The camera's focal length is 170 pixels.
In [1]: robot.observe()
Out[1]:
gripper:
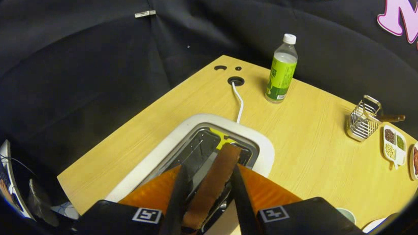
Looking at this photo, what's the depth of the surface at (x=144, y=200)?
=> 8.7 cm
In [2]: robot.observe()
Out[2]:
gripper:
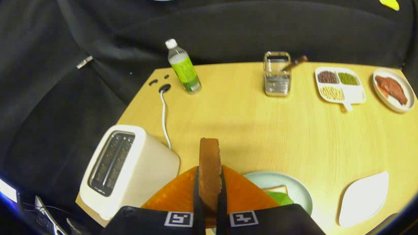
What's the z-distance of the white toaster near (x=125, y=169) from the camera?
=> 22.7 cm
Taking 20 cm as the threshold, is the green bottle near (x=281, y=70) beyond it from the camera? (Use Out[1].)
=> Yes
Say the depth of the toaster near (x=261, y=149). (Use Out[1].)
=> 16.5 cm
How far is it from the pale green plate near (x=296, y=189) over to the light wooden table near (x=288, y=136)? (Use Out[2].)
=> 15.1 cm
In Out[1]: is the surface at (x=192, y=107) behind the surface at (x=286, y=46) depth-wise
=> Yes
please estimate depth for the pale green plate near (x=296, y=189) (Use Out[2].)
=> 26.8 cm
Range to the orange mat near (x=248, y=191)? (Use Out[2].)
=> 10.0 cm
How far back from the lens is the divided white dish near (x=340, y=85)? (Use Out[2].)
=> 37.0 cm
